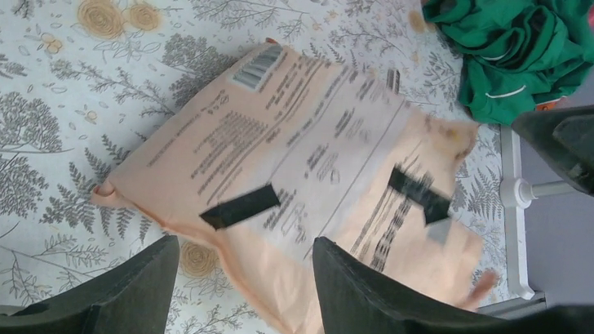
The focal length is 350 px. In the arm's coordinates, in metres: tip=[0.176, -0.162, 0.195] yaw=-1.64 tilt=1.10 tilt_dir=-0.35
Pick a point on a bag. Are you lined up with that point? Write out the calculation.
Bag: pixel (299, 157)
Where the gripper would land if it went straight down: (145, 249)
Gap right in the picture ≈ 0.080 m
Gap up in the picture ≈ 0.066 m
Picture right, in the arm's axes = (cos(yaw), sin(yaw)) = (cos(-1.64), sin(-1.64)) = (-0.069, -0.998)
Picture up, in the arm's axes = (-sin(yaw), cos(yaw)) = (0.998, -0.069)
Move = gap right · picture right + gap up · picture up = 0.080 · (-0.069, -0.998) + 0.066 · (0.998, -0.069) = (0.060, -0.084) m
New position = tip + move = (0.176, -0.162) + (0.060, -0.084) = (0.236, -0.246) m
Distance to move = √(0.060² + (-0.084)²) = 0.103 m
Lined up (within 0.02 m)? 0.103 ≥ 0.02, so no
